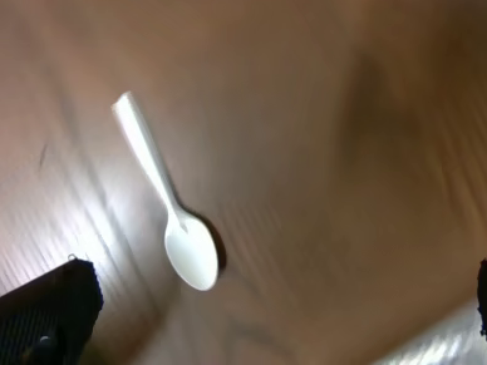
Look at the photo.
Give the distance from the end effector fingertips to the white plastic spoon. 25.7 cm.
